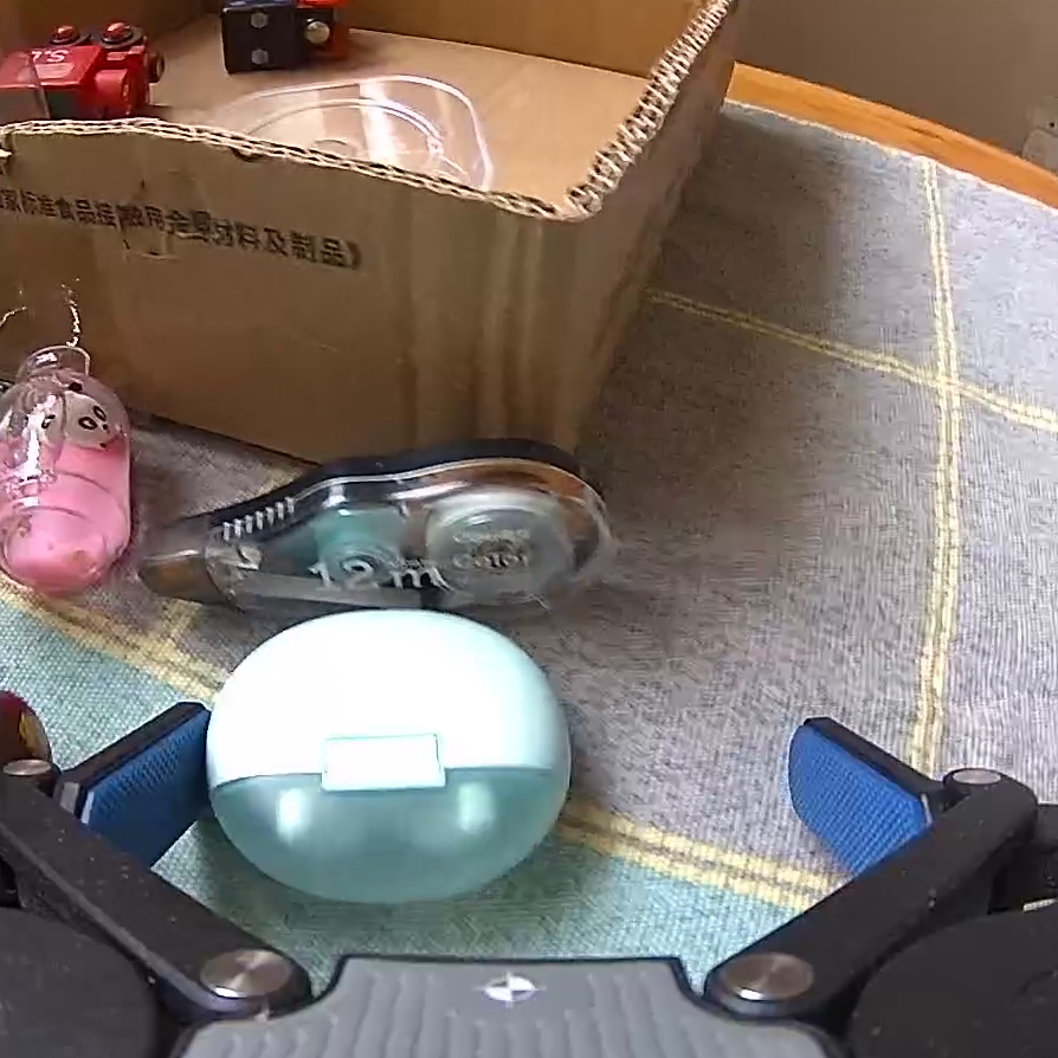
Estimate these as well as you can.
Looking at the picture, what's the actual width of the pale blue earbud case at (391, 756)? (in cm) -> 5.2 centimeters.
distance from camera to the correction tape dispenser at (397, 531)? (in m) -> 0.151 meters.
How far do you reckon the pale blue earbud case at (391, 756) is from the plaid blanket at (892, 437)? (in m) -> 0.161 meters.
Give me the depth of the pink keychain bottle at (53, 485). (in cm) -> 15.4 centimeters.
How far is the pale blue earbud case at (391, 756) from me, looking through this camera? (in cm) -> 11.5 centimeters.
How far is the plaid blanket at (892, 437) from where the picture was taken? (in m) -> 0.215 meters.
